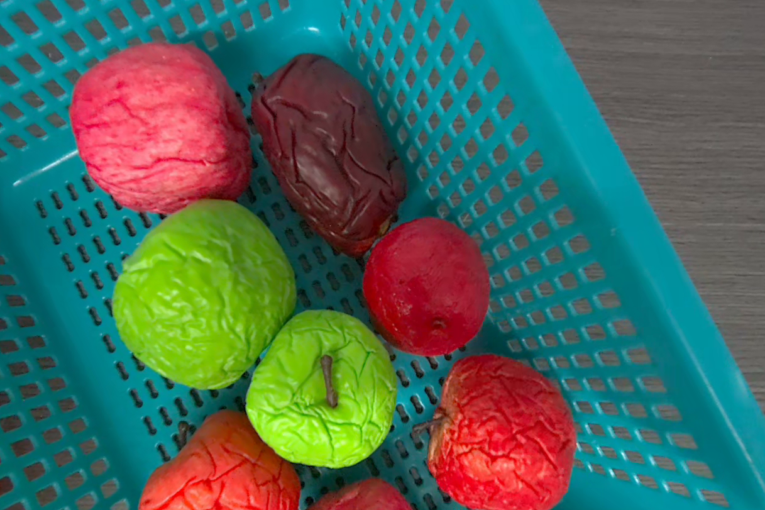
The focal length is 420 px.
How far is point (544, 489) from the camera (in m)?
0.167
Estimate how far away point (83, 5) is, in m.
0.178
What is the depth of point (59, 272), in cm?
22.1
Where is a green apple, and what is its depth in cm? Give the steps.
Location: (324, 387)
Endpoints: (254, 372), (395, 405)
Span in pixels = √((395 − 254)² + (405 − 372)²) = 145 px
Real span ≈ 5.6 cm
Distance = focal length × real span / span in pixels = 420 × 5.6 / 145 = 16.2 cm
